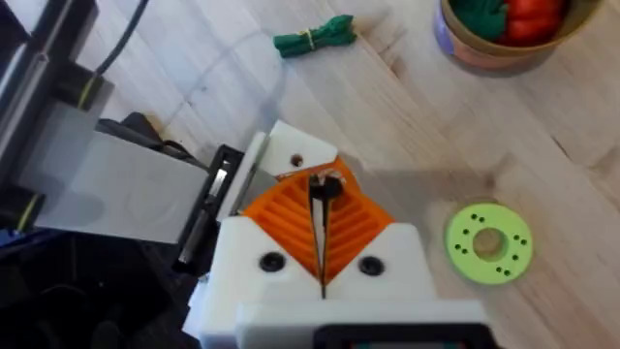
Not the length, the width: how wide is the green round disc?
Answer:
89 millimetres
